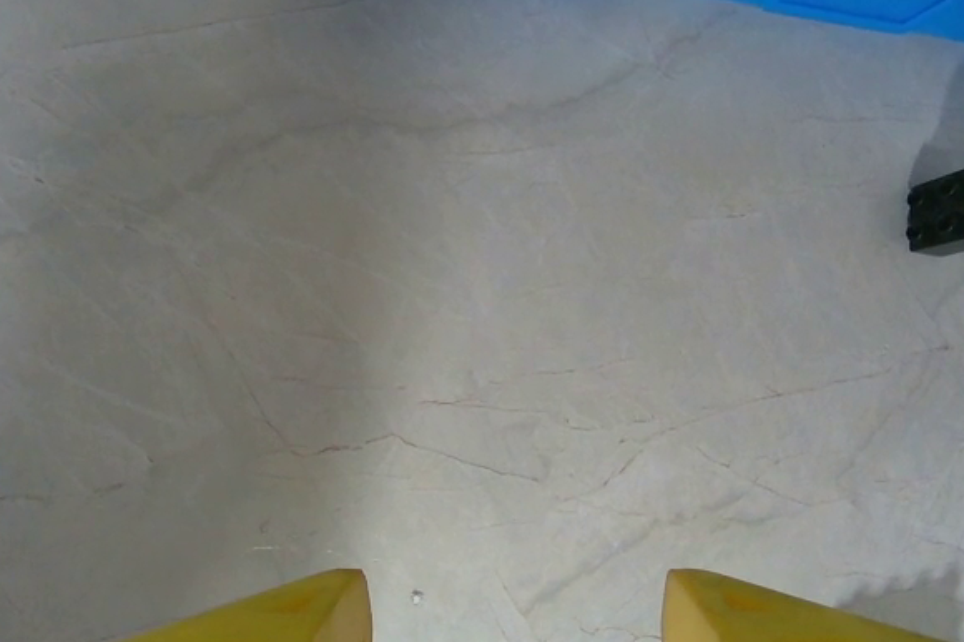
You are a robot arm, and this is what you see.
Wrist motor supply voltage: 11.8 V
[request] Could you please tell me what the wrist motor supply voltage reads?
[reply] 11.8 V
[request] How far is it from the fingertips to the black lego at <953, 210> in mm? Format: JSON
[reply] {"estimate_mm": 290}
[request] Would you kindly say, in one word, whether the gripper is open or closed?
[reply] Open
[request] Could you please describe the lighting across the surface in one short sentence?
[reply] The lighting is uneven, with soft shadows over parts of the surface.
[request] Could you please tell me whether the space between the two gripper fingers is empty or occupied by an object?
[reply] Empty, no object held
